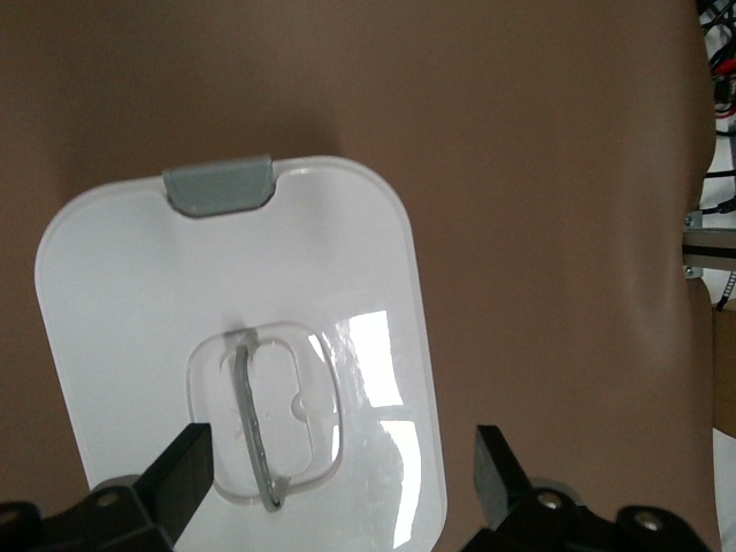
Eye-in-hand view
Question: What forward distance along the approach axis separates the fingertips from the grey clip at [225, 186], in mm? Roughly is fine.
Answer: That'd be 114 mm.

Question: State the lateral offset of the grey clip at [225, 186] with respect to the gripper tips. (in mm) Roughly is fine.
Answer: Should be 78 mm to the left.

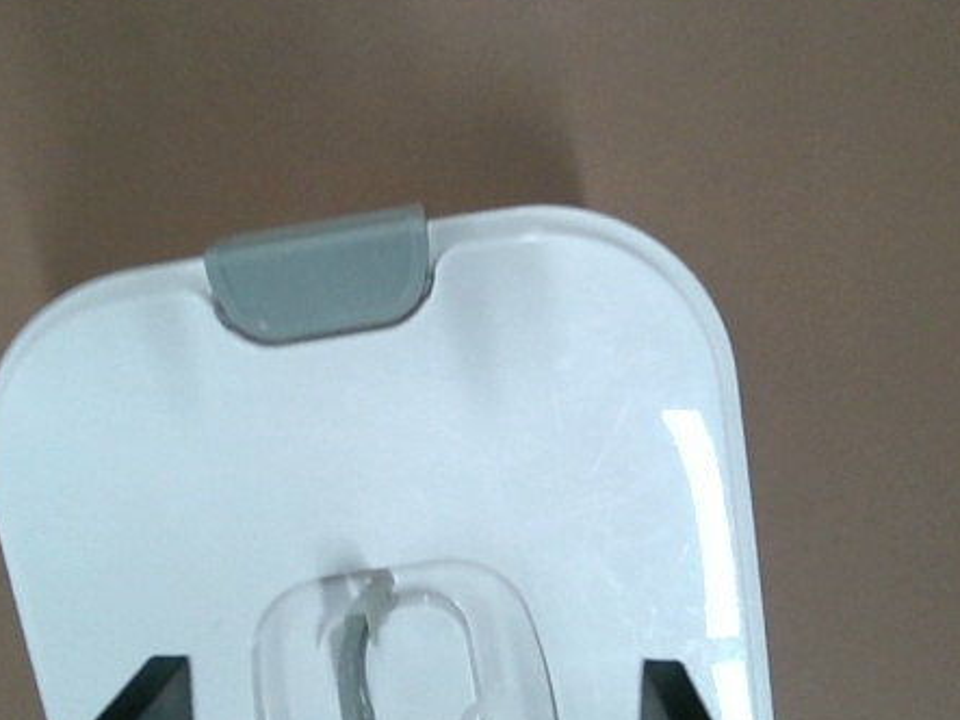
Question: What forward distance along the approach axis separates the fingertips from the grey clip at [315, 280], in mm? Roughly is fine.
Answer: That'd be 82 mm.

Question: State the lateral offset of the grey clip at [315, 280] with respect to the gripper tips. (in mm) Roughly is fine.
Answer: Should be 33 mm to the left.

